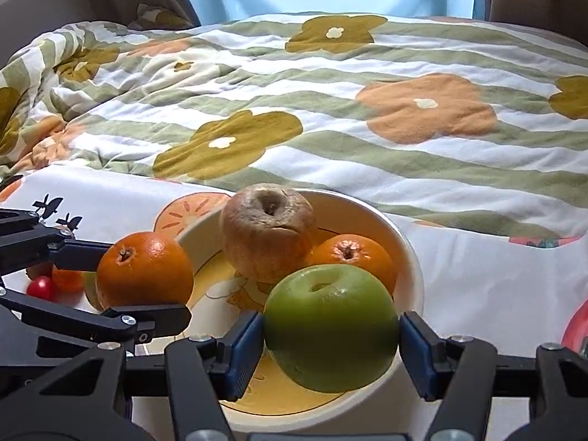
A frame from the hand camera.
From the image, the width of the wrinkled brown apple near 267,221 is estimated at 0.064 m.
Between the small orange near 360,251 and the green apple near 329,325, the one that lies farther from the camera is the small orange.
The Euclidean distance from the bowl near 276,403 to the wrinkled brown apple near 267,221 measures 0.119 m.
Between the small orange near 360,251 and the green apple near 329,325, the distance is 0.137 m.
